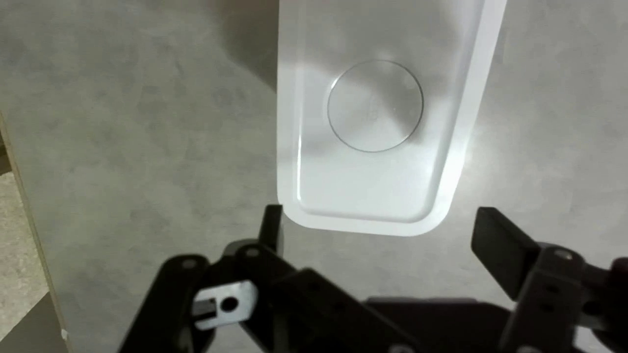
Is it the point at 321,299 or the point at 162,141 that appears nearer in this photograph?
the point at 321,299

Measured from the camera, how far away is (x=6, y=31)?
0.357 m

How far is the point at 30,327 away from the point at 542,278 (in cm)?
103.6

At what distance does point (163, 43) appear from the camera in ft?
1.150

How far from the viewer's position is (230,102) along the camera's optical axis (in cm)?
37.2

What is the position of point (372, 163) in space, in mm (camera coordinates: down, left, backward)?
(-9, -33, -213)

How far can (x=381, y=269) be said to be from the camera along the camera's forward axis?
45.6cm

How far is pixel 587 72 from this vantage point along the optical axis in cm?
32.9

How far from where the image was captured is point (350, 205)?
0.227 metres

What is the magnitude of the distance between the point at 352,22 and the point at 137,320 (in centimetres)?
15.9

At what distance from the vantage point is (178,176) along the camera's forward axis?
0.419m

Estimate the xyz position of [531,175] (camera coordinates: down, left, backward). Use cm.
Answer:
(-0.3, -22.6, -37.9)

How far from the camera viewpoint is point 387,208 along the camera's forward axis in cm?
22.7

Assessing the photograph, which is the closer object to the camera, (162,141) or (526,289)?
(526,289)

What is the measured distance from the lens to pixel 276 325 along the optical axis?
97 millimetres

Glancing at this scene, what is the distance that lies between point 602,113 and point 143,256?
54.8 cm

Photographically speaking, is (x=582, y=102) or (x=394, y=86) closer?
(x=394, y=86)

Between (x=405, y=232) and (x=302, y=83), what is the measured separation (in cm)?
11.4

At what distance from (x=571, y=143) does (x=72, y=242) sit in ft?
1.979

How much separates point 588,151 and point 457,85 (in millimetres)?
264

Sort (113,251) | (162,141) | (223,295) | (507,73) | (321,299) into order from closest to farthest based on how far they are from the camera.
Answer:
(321,299), (223,295), (507,73), (162,141), (113,251)

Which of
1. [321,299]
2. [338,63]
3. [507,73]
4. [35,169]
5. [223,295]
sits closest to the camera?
[321,299]

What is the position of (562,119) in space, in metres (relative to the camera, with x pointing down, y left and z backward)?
(-0.057, -0.240, -0.350)
